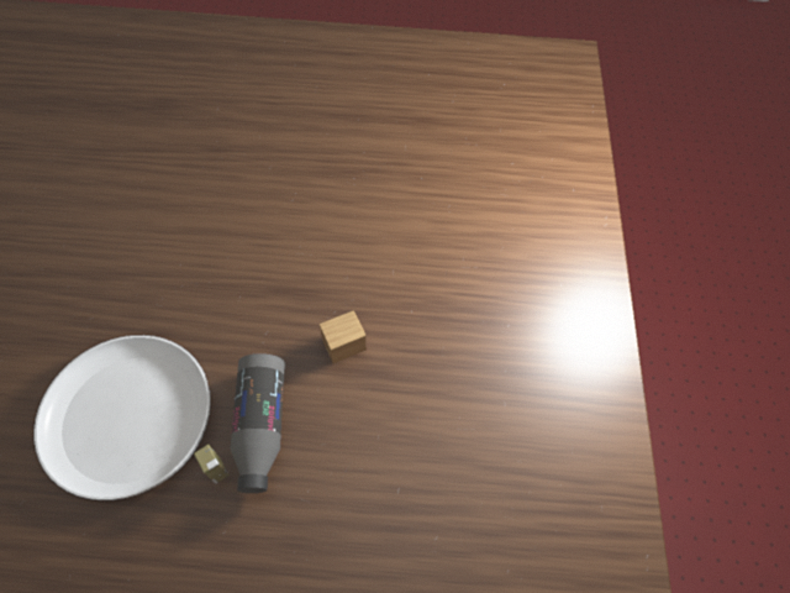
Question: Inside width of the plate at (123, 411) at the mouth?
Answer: 7.0 inches

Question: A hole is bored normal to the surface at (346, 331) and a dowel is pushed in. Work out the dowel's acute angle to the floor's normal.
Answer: 0 deg

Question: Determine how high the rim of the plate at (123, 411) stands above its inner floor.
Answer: 0.8 inches

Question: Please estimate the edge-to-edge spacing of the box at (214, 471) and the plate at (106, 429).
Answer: 0.6 inches

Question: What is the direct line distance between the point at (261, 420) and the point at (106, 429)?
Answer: 7.2 inches

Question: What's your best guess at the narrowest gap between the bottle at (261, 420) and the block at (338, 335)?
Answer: 2.0 inches

